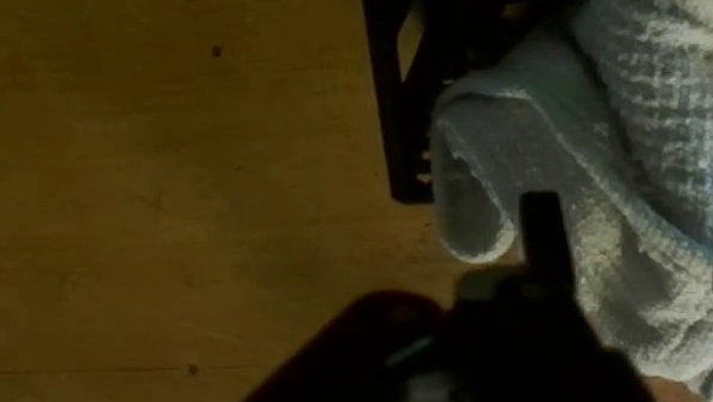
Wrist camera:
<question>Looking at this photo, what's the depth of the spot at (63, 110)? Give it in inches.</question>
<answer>16.4 inches.</answer>
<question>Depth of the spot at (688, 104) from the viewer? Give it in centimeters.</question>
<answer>19.2 centimeters.</answer>
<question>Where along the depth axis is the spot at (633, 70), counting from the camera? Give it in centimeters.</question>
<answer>19.6 centimeters.</answer>
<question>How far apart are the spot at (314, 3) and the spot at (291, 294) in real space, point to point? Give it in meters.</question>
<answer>0.147 meters.</answer>
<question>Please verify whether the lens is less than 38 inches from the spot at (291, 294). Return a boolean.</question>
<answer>True</answer>
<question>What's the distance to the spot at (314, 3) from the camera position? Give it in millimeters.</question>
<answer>371 millimeters.</answer>
